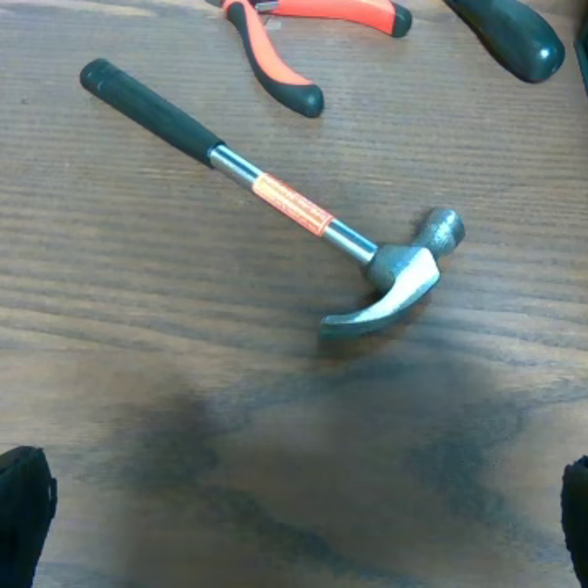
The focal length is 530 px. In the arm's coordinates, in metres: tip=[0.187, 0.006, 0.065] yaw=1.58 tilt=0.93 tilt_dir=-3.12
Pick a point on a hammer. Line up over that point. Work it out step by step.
Hammer: at (399, 267)
Going straight down, the gripper lands at: (310, 518)
Gap right in the image ≈ 0.030 m
Gap up in the image ≈ 0.079 m
Image right, in the arm's axes = (cos(yaw), sin(yaw)) = (cos(1.58), sin(1.58)) = (-0.009, 1.000)
Image up, in the arm's axes = (-sin(yaw), cos(yaw)) = (-1.000, -0.009)
Move = gap right × image right + gap up × image up = 0.030 × (-0.009, 1.000) + 0.079 × (-1.000, -0.009) = (-0.079, 0.029) m
Goal = tip + move = (0.187, 0.006) + (-0.079, 0.029) = (0.108, 0.035) m
Distance to move = √((-0.079)² + 0.029²) = 0.084 m
Lined up to begin with (within 0.02 m)? 0.084 ≥ 0.02, so no
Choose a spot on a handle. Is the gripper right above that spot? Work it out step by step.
Handle: at (108, 82)
Going straight down, the gripper lands at: (310, 518)
Gap right in the image ≈ -0.091 m
Gap up in the image ≈ 0.176 m
Image right, in the arm's axes = (cos(yaw), sin(yaw)) = (cos(1.58), sin(1.58)) = (-0.009, 1.000)
Image up, in the arm's axes = (-sin(yaw), cos(yaw)) = (-1.000, -0.009)
Move = gap right × image right + gap up × image up = -0.091 × (-0.009, 1.000) + 0.176 × (-1.000, -0.009) = (-0.175, -0.093) m
Goal = tip + move = (0.187, 0.006) + (-0.175, -0.093) = (0.012, -0.087) m
Distance to move = √((-0.175)² + (-0.093)²) = 0.198 m
Lined up (within 0.02 m)? 0.198 ≥ 0.02, so no
